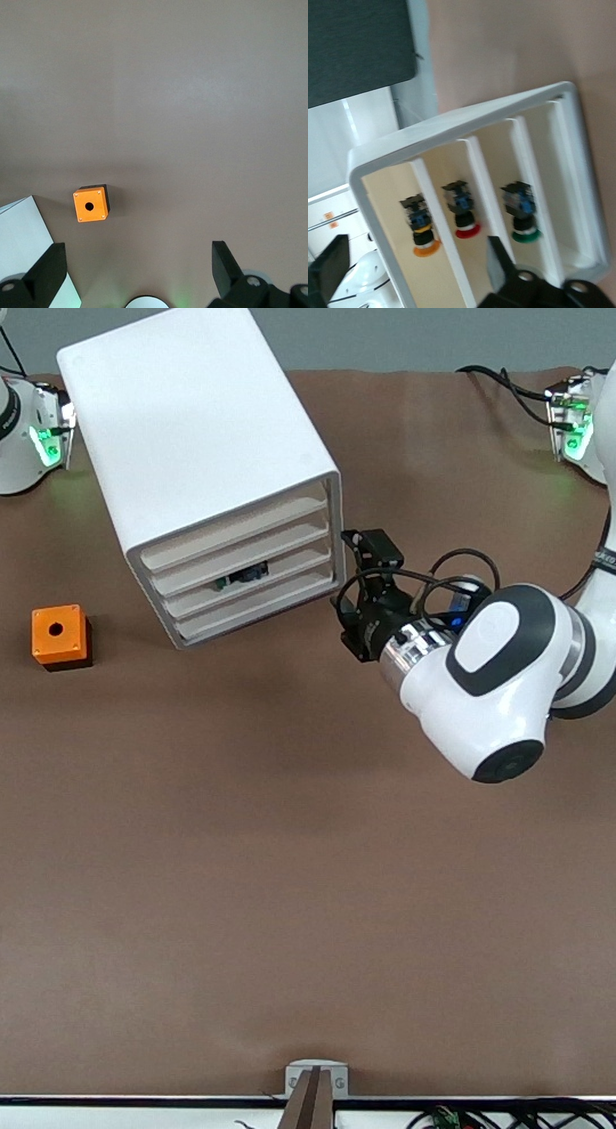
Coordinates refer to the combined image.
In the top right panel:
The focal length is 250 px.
Question: Along the line the hand is pointing, how far ahead of the fingertips does the button seen at (421, 230) lie in metres?
Answer: 0.154

